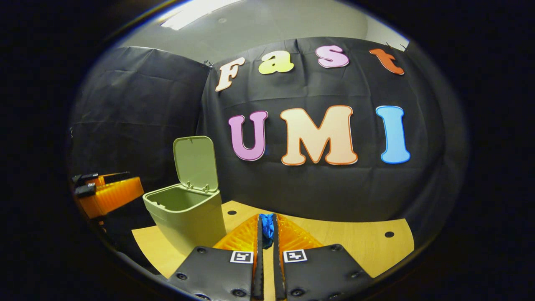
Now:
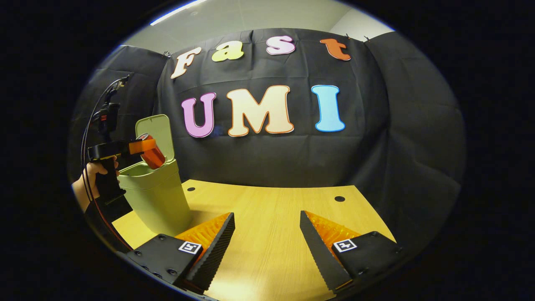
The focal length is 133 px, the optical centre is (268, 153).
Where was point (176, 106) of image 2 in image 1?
[222, 123]
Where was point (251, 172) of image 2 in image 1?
[303, 204]
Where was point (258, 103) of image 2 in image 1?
[317, 126]
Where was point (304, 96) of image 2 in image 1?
[368, 120]
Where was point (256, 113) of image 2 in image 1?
[315, 139]
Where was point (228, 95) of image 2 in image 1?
[282, 115]
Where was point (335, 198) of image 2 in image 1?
[385, 233]
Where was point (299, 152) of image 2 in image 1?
[360, 186]
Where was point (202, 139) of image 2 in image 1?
[251, 163]
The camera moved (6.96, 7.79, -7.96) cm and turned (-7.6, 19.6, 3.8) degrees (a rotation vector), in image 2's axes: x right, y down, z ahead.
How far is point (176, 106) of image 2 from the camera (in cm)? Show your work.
In image 1: (222, 123)
Lens distortion: too large to triangulate
Depth ≈ 71.1 cm
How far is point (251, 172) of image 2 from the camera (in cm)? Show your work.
In image 1: (303, 204)
Lens distortion: too large to triangulate
Depth ≈ 74.6 cm
